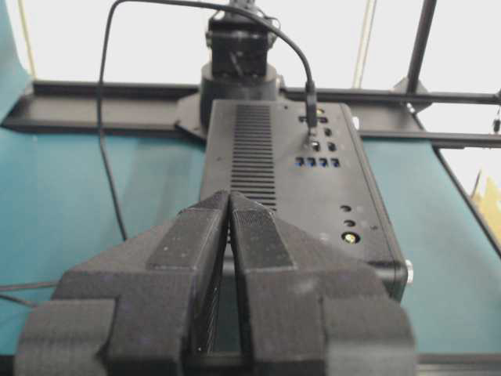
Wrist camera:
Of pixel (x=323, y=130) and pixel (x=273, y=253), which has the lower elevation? pixel (x=323, y=130)
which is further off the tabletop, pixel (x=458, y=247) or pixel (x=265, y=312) pixel (x=265, y=312)
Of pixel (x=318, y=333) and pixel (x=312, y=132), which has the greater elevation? pixel (x=318, y=333)
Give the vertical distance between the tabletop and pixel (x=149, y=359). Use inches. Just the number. 12.2
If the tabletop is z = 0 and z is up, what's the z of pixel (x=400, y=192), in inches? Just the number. 0.0
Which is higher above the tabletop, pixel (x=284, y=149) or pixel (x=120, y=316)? pixel (x=120, y=316)
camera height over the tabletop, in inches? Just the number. 14.1
